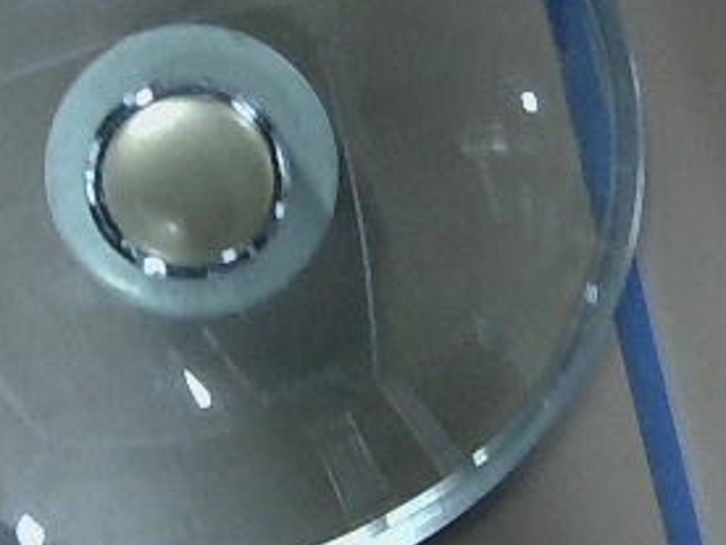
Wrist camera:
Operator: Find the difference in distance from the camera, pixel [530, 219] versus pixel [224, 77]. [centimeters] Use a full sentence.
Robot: Along the optical axis, pixel [530, 219] is offset behind pixel [224, 77] by 6.4 cm.
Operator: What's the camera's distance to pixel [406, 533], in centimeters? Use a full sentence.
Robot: Pixel [406, 533] is at a depth of 34.5 cm.
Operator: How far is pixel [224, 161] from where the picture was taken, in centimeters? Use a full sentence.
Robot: In this image, the depth of pixel [224, 161] is roughly 26.4 cm.
